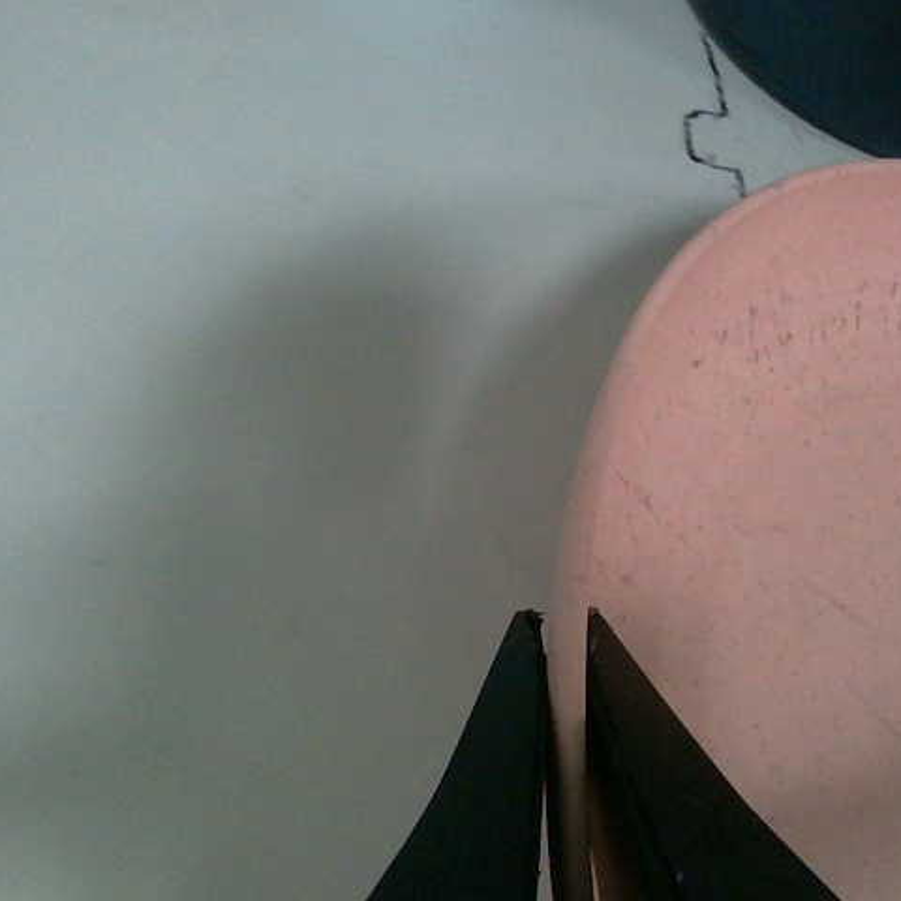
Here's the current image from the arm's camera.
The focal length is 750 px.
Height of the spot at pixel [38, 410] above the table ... 0.0 centimetres
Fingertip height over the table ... 4.2 centimetres
